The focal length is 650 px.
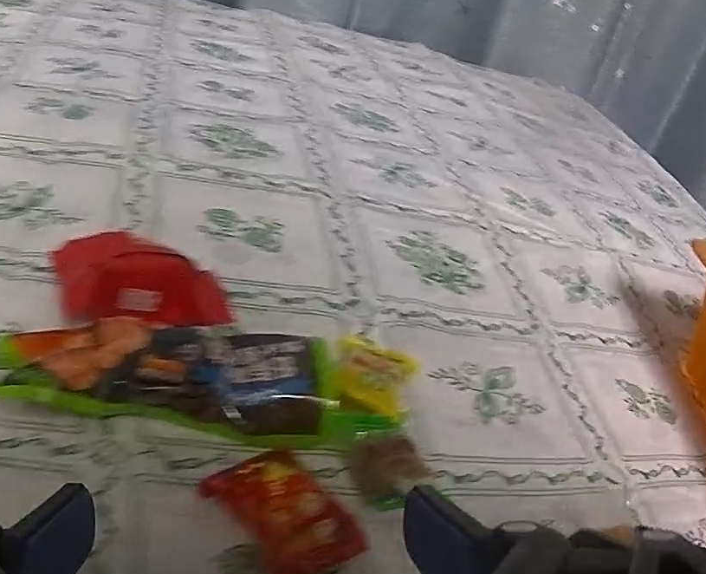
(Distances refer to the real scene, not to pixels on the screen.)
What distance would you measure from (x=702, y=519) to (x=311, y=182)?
262 mm

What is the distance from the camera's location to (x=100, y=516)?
6.50 inches

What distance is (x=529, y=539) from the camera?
0.10 m

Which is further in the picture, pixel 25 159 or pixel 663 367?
pixel 663 367

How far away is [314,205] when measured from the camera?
333 mm

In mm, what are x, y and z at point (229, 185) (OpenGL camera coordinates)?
(-62, 52, -323)

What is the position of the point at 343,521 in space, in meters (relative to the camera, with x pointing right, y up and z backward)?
(-0.002, -0.067, -0.177)

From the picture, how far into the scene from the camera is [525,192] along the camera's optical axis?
0.45 metres

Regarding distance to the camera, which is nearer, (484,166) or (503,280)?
(503,280)

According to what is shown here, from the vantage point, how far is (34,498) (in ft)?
0.53

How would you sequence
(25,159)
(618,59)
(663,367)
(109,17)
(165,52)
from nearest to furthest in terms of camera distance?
(25,159)
(663,367)
(165,52)
(109,17)
(618,59)

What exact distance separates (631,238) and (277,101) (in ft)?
0.91

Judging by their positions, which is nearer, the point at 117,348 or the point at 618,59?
the point at 117,348

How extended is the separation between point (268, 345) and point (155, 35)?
37.0cm

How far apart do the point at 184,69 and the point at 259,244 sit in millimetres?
213

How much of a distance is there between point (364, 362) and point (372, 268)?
0.07 m

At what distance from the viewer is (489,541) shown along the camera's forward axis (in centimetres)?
10.5

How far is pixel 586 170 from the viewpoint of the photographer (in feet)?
1.77

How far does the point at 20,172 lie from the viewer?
27.7 centimetres

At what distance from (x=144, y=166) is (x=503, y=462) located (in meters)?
0.22

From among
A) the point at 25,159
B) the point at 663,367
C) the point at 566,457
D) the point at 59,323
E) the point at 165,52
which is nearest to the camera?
the point at 59,323

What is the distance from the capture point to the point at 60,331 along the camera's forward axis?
0.19 metres

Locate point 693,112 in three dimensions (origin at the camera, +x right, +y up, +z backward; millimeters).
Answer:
(554, 284, -913)
